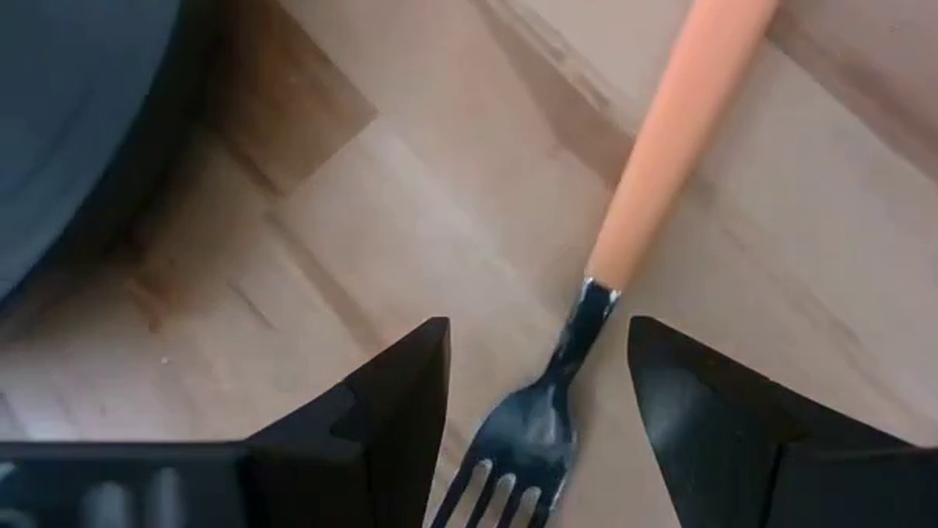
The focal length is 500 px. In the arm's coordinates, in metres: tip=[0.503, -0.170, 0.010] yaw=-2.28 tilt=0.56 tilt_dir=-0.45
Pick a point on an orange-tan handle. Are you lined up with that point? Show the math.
Orange-tan handle: pixel (736, 0)
Where the gripper would land: (547, 342)
Error right in the image ≈ 0.040 m
Error up in the image ≈ 0.065 m
Image right, in the arm's axes = (cos(yaw), sin(yaw)) = (cos(-2.28), sin(-2.28)) = (-0.651, -0.759)
Image up, in the arm's axes = (-sin(yaw), cos(yaw)) = (0.759, -0.651)
Move = error right * image right + error up * image up = 0.040 * (-0.651, -0.759) + 0.065 * (0.759, -0.651) = (0.023, -0.073) m
Target = tip + move = (0.503, -0.170) + (0.023, -0.073) = (0.526, -0.243) m
Distance to move = sqrt(0.023^2 + (-0.073)^2) = 0.077 m
Lined up (within 0.02 m)? 0.077 >= 0.02, so no
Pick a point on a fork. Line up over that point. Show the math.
Fork: pixel (522, 444)
Where the gripper would land: (547, 342)
Error right in the image ≈ -0.007 m
Error up in the image ≈ -0.021 m
Image right, in the arm's axes = (cos(yaw), sin(yaw)) = (cos(-2.28), sin(-2.28)) = (-0.651, -0.759)
Image up, in the arm's axes = (-sin(yaw), cos(yaw)) = (0.759, -0.651)
Move = error right * image right + error up * image up = -0.007 * (-0.651, -0.759) + (-0.021) * (0.759, -0.651) = (-0.011, 0.019) m
Target = tip + move = (0.503, -0.170) + (-0.011, 0.019) = (0.492, -0.151) m
Distance to move = sqrt((-0.011)^2 + 0.019^2) = 0.022 m
Already lined up (within 0.02 m)? 0.022 >= 0.02, so no
